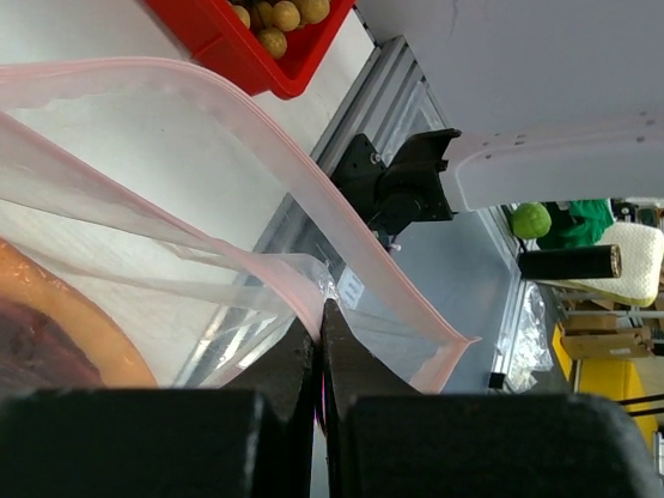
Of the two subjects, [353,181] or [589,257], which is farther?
[589,257]

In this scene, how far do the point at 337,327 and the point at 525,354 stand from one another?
1.104 meters

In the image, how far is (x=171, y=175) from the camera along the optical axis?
388 millimetres

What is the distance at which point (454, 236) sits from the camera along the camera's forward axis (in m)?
0.760

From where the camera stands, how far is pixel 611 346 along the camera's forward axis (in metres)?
3.824

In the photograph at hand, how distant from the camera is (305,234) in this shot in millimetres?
502

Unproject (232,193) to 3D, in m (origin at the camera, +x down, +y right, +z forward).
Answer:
(-0.052, -0.092, 0.433)

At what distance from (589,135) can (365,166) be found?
0.841 feet

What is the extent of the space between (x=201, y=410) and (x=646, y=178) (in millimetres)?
418

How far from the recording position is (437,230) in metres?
0.720

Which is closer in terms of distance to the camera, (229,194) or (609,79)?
(229,194)

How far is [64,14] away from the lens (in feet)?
1.083

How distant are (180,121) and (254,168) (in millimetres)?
86

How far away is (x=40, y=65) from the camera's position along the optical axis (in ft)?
1.003

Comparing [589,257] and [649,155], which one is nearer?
[649,155]

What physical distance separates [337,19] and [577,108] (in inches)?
16.66

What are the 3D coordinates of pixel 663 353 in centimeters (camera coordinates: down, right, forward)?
(85.5, 270.7, 382.3)

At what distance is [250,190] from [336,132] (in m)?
0.167

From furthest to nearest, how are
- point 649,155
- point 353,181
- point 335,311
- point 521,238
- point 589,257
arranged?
point 521,238
point 589,257
point 353,181
point 649,155
point 335,311

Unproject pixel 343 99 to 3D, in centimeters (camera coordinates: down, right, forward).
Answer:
(-18.6, 1.5, 58.6)

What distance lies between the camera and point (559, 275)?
93.0 cm

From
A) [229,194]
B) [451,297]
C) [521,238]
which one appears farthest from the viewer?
[521,238]

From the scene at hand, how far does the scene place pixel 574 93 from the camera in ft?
2.191
